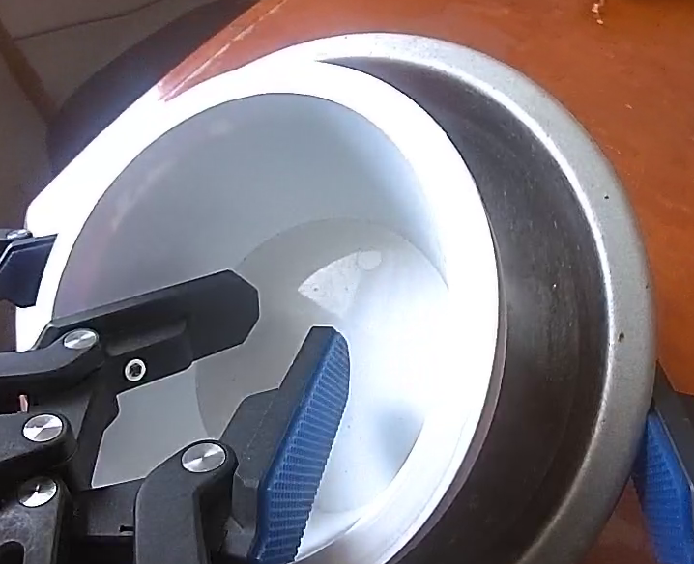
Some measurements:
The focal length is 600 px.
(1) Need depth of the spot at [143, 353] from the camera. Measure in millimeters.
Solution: Roughly 120 mm.
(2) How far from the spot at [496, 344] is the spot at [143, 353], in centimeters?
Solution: Roughly 7.4 cm.
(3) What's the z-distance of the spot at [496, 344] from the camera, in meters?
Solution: Roughly 0.083 m.
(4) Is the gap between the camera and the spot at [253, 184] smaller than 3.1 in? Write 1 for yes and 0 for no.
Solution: 0
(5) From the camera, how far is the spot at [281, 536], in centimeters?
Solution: Roughly 8.4 cm.
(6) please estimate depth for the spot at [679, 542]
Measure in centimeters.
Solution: Roughly 6.8 cm.
